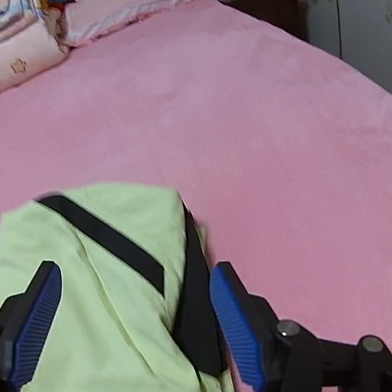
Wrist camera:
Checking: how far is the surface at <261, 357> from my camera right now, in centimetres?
~7.3 centimetres
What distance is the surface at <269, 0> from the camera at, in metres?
~1.355 metres
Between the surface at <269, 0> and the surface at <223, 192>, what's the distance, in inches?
~55.7 inches
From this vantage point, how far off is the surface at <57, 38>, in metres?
~1.102 metres
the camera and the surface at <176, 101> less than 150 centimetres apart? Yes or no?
yes
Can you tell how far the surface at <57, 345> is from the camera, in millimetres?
~269 millimetres
